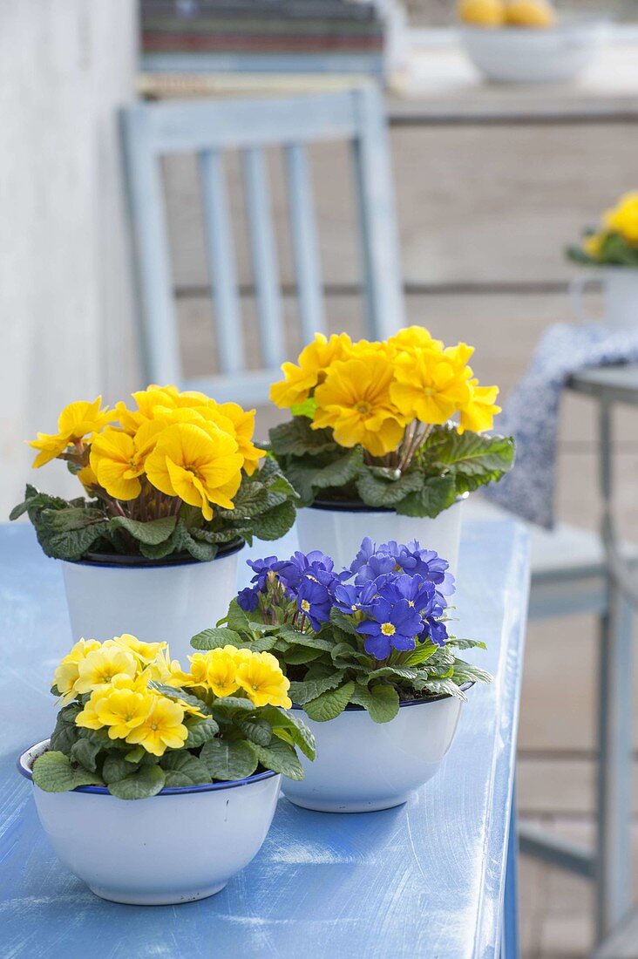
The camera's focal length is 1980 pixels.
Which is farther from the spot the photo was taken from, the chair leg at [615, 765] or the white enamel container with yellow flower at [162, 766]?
chair leg
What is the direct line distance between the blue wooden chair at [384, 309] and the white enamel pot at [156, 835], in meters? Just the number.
1.45
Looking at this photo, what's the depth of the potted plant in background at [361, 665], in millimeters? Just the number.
1130
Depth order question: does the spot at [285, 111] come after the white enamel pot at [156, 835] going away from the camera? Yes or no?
Yes
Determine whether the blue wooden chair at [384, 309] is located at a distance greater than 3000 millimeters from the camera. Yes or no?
No
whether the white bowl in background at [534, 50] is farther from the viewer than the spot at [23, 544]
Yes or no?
Yes
